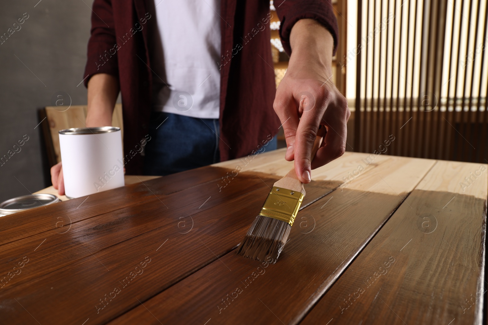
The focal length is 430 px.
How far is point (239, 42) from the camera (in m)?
1.01
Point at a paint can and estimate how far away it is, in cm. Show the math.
Location: (91, 160)
Endpoints: (85, 195), (97, 127)
Size in the image = √((97 − 85)² + (195 − 127)²) = 69 px
True size ≈ 11.7 cm
Distance from the camera = focal length × true size / size in the image = 430 × 11.7 / 69 = 72.9 cm
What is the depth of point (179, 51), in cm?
103.1
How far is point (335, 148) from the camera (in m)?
0.63
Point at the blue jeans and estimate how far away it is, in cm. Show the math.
Location: (183, 143)
Endpoints: (145, 148), (274, 136)
Size in the image = √((274 − 145)² + (148 − 136)²) = 130 px
True size ≈ 32.1 cm
Distance from the camera = focal length × true size / size in the image = 430 × 32.1 / 130 = 106.2 cm
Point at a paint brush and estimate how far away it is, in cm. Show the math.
Location: (276, 216)
Endpoints: (252, 259), (325, 127)
Size in the image = √((325 − 252)² + (259 − 127)²) = 151 px
True size ≈ 18.5 cm
Distance from the camera = focal length × true size / size in the image = 430 × 18.5 / 151 = 52.7 cm
